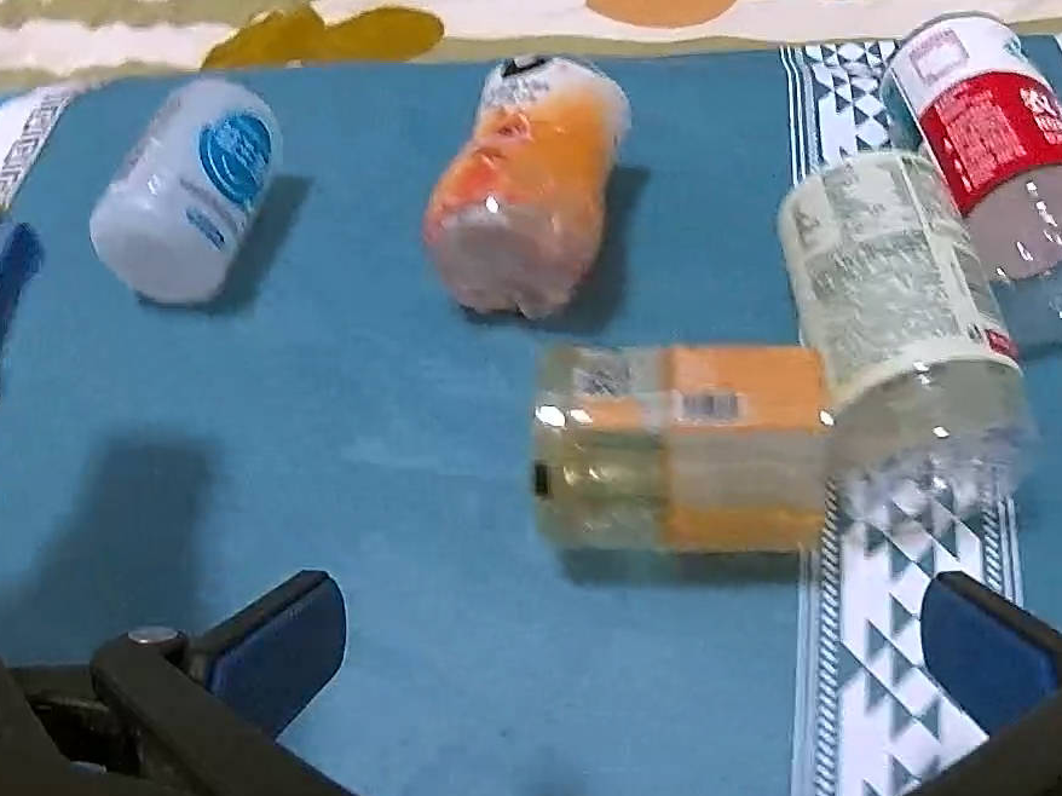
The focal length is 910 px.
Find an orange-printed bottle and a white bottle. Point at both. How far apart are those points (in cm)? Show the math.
Orange-printed bottle: at (514, 220), depth ≈ 27.4 cm
White bottle: at (172, 214), depth ≈ 29.1 cm
Offset in the image plane ≈ 12.8 cm
Depth offset = 29.1 - 27.4 = 1.7 cm
Total distance = √(offset in the image plane² + depth offset²) = √(12.8² + 1.7²) = 12.9 cm
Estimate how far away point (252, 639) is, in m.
0.10
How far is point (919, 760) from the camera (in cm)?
22.8
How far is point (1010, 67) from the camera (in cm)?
29.5
